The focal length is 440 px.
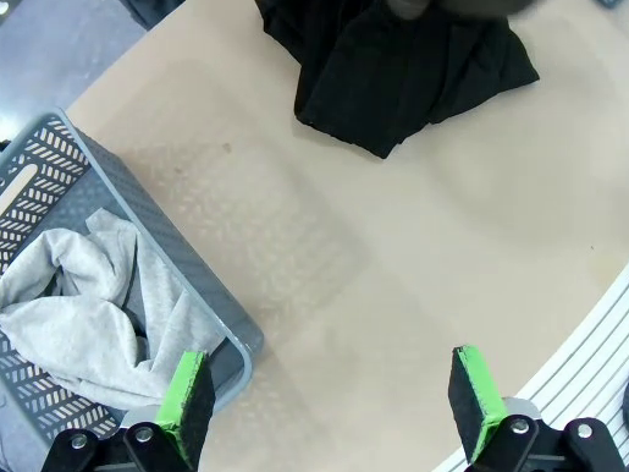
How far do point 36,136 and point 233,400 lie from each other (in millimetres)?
331

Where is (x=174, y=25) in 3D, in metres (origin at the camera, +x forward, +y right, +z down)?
(0.477, -0.172, -0.254)

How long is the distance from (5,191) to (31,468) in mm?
1524

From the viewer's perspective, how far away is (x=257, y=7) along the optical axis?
1.551ft

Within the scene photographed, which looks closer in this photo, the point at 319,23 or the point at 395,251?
the point at 319,23

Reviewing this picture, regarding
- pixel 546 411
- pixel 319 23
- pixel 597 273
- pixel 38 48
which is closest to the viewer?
pixel 319 23

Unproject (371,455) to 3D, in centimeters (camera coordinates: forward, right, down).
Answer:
(42.8, 6.0, 23.3)

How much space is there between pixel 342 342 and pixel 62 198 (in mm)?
357

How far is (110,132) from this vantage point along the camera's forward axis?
18.53 inches

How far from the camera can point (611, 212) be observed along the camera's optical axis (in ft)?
1.422

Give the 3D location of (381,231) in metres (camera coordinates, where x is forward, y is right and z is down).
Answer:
(0.446, 0.068, -0.004)

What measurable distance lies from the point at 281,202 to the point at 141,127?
18.7 centimetres

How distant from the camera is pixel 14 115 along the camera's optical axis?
56.33 inches

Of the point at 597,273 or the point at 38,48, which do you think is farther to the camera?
the point at 38,48

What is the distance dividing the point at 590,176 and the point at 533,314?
174 millimetres

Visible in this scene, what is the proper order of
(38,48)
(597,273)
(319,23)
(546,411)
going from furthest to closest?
(38,48), (546,411), (597,273), (319,23)

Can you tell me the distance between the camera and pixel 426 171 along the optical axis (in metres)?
0.448

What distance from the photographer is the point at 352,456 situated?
429 mm

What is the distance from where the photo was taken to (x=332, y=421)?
433 millimetres

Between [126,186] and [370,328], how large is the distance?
0.902 ft

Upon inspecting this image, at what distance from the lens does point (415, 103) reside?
0.406m

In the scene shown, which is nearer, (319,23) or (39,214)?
(319,23)

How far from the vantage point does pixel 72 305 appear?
0.371 meters
